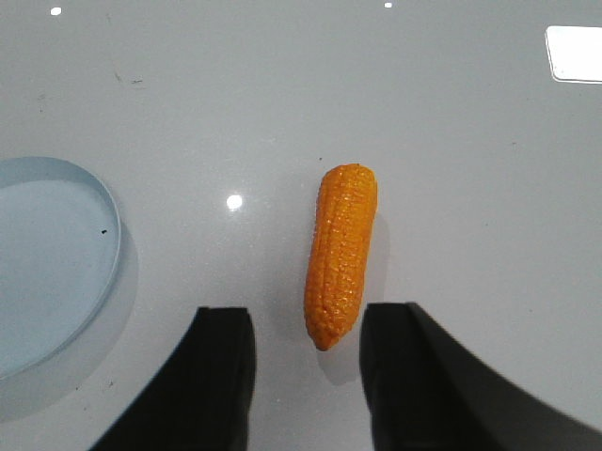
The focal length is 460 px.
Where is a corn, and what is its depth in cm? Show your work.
Pixel: (345, 209)
Endpoints: (323, 349), (353, 164)
Size in pixels = √((353 - 323)² + (349 - 164)²) = 187 px
Actual size ≈ 13.4 cm
Distance = focal length × actual size / size in pixels = 460 × 13.4 / 187 = 33.0 cm
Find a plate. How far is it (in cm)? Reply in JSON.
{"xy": [59, 216], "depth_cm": 38.4}
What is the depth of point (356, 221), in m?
0.319
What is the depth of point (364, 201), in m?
0.327
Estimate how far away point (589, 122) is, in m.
0.401
